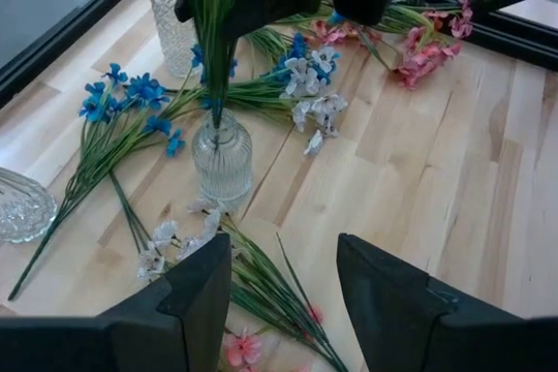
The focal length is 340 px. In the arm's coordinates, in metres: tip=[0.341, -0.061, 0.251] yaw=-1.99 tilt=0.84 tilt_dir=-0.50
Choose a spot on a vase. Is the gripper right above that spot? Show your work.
Vase: at (221, 145)
Spot straight below the gripper: (244, 328)
Offset right in the picture: about -0.030 m
Offset up in the picture: about 0.150 m
Picture right, in the arm's axes = (cos(yaw), sin(yaw)) = (cos(-1.99), sin(-1.99)) = (-0.407, -0.913)
Picture up, in the arm's axes = (-sin(yaw), cos(yaw)) = (0.913, -0.407)
Move = offset right * picture right + offset up * picture up = -0.030 * (-0.407, -0.913) + 0.150 * (0.913, -0.407) = (0.149, -0.034) m
New position = tip + move = (0.341, -0.061) + (0.149, -0.034) = (0.490, -0.095) m
Length of the move = sqrt(0.149^2 + (-0.034)^2) = 0.153 m
Lined up (within 0.02 m)? 0.153 >= 0.02, so no
